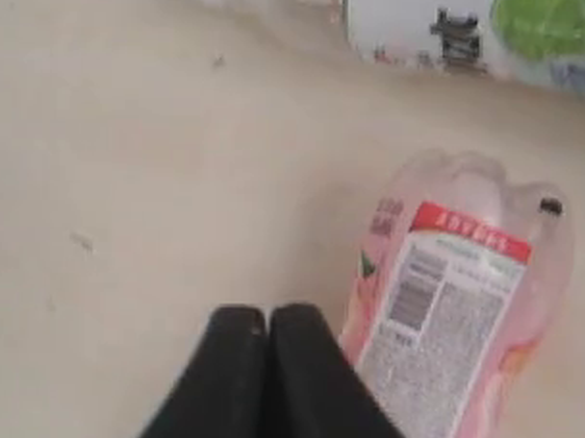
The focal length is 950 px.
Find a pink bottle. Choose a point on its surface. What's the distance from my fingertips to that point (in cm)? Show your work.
Where the fingertips would meet: at (275, 380), depth ≈ 12.0 cm
Pink bottle: at (458, 312), depth ≈ 28.8 cm
Forward = object depth - fingertip depth = 28.8 - 12.0 = 16.8 cm
Right of the fingertips ≈ 5.8 cm
Down from the fingertips ≈ 2.6 cm
Distance = √(forward² + right² + down²) = √(16.8² + 5.8² + 2.6²) = 18.0 cm
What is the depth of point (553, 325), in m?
0.331
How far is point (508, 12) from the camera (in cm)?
31.5
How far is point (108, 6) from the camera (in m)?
0.467
